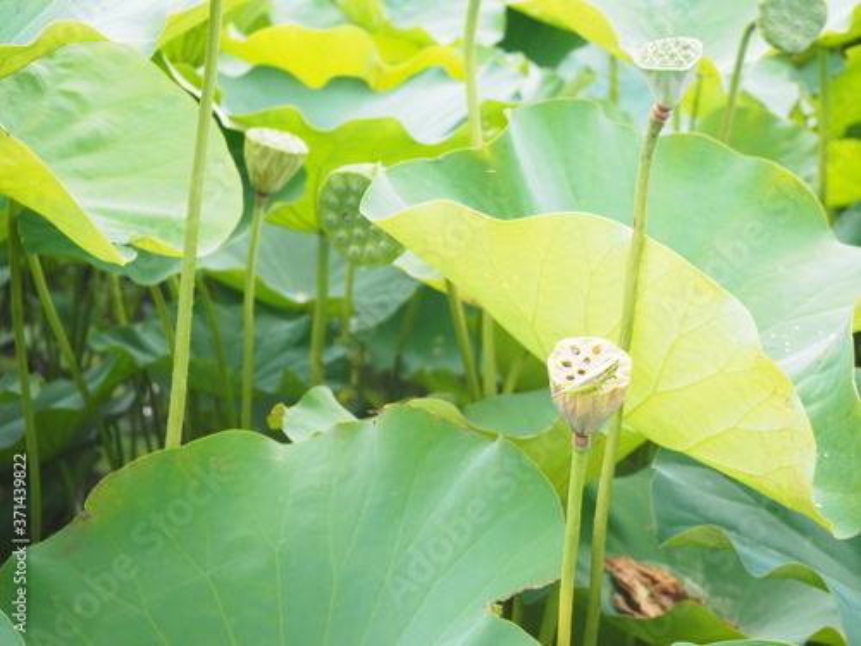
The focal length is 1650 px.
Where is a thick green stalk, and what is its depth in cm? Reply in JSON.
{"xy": [24, 376], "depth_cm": 192.1}
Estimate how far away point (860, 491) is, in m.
1.590
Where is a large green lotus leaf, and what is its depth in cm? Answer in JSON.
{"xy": [667, 333], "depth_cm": 152.8}
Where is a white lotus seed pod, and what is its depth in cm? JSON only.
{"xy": [588, 381], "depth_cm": 133.5}
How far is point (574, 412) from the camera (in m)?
1.348
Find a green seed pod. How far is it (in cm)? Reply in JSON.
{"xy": [352, 219], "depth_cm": 185.0}
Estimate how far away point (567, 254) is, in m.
1.550
